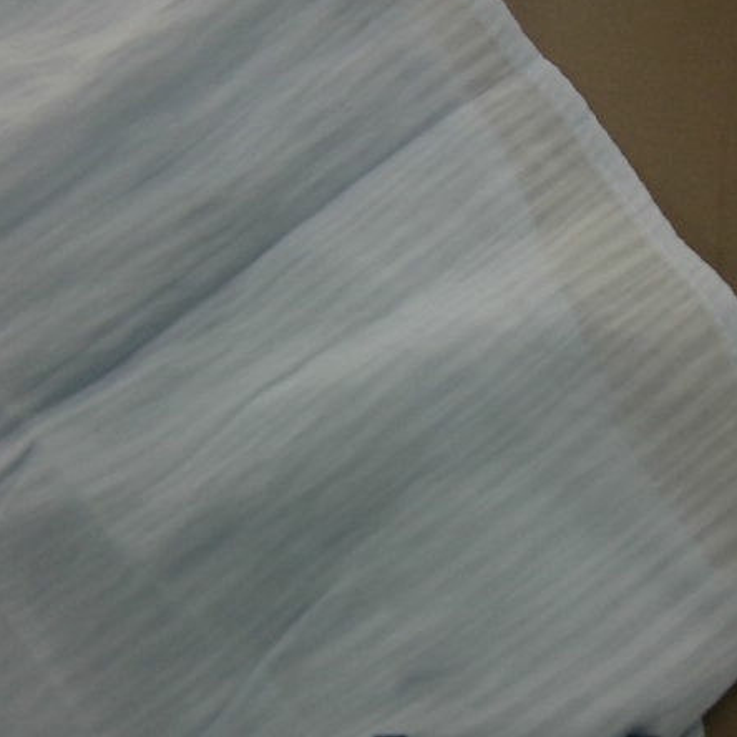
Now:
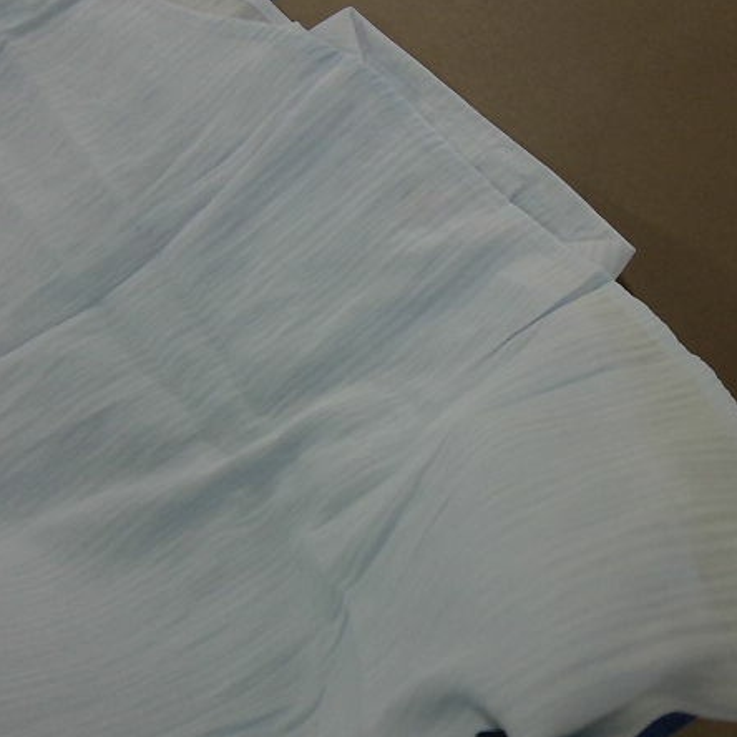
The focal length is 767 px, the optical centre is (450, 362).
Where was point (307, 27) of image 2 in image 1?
out of view
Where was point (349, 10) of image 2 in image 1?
out of view
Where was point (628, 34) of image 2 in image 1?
out of view
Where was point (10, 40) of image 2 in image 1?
out of view
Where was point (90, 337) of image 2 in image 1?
out of view
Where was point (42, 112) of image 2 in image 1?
out of view
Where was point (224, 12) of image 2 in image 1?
out of view
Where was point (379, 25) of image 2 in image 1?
out of view
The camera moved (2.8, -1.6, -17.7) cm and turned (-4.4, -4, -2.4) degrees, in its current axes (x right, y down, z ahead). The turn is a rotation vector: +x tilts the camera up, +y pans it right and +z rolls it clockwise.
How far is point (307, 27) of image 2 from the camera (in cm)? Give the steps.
In image 1: out of view, so can't triangulate
Estimated depth ≈ 39.6 cm
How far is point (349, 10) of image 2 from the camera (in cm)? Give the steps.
In image 1: out of view, so can't triangulate
Estimated depth ≈ 39.1 cm
